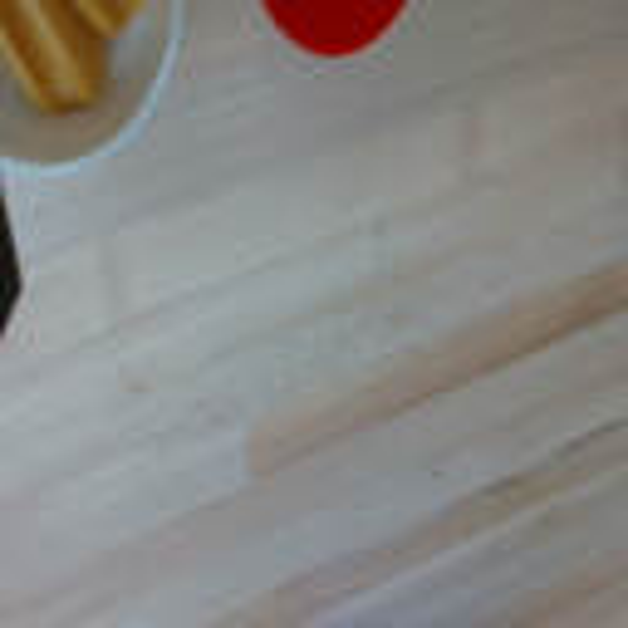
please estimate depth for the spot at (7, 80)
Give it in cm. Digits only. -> 27.7
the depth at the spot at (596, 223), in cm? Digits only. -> 40.4
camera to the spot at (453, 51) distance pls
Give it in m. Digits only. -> 0.335
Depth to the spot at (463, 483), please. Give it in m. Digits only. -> 0.450
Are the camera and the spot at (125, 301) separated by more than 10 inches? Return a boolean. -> True
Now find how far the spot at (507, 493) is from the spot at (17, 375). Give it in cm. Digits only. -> 34.6
